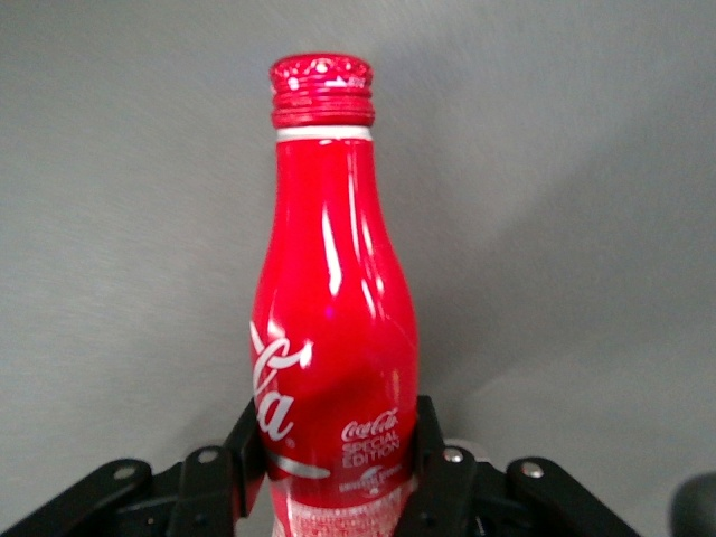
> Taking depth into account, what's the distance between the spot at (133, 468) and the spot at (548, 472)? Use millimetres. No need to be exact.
98 millimeters.
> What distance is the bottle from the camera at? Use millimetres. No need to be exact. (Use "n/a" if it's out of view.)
101 millimeters.
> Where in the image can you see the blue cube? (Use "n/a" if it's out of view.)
n/a
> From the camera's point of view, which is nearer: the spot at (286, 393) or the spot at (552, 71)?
The spot at (286, 393).
